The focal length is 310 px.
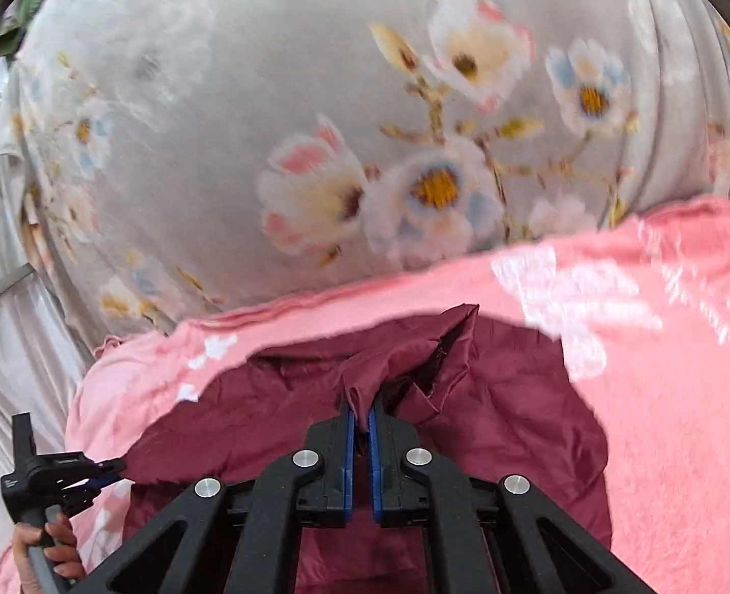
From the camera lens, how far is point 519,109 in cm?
35.3

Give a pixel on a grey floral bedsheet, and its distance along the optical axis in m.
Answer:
(267, 103), 0.343 m

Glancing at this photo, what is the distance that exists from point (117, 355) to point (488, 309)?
0.789 meters

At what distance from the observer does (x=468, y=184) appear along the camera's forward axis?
43.0 cm

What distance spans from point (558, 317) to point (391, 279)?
0.923ft

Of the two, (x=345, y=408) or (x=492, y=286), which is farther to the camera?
(x=492, y=286)

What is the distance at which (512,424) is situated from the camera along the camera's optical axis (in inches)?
8.62

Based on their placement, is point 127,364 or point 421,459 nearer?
point 421,459

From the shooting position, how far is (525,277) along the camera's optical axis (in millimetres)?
419

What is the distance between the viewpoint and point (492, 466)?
0.654 feet

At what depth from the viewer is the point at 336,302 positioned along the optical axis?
21.50 inches

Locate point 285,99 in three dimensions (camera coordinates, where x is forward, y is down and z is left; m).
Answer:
(0.341, -0.258, 0.101)

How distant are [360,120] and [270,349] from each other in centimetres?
33.3

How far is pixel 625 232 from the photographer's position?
1.242 ft

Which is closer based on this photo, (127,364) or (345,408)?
(345,408)

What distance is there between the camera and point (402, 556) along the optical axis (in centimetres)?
16.5

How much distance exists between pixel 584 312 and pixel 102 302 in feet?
3.180

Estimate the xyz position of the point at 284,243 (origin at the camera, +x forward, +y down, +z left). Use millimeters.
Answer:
(481, -86, 126)
